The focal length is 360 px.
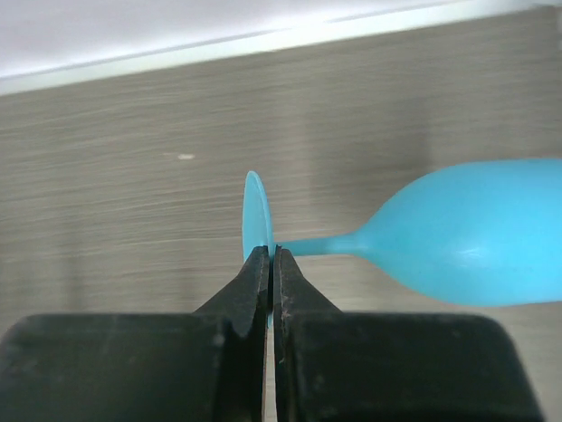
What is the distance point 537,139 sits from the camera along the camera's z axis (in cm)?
34.6

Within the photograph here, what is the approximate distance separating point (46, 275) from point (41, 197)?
9.6 centimetres

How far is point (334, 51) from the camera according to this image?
0.379 metres

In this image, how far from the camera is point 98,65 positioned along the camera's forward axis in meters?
0.425

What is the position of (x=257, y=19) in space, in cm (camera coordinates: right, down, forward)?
(-2.5, -20.3, 37.5)

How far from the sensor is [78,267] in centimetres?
42.1

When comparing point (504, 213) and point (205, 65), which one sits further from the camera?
point (205, 65)

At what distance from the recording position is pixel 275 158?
0.386 m

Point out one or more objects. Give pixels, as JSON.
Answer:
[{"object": "wine glass", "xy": [462, 241]}]

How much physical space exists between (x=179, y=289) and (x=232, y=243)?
0.081m

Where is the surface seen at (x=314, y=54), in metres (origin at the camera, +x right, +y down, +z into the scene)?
(0.036, -0.168, 0.382)

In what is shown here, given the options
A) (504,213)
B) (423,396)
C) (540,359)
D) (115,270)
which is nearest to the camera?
(423,396)

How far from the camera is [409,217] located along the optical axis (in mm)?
163

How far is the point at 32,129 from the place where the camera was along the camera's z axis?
1.430 feet

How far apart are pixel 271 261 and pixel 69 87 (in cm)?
43.1

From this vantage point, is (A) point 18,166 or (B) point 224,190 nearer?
(B) point 224,190

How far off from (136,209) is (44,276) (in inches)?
5.82

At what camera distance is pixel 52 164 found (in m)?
0.430
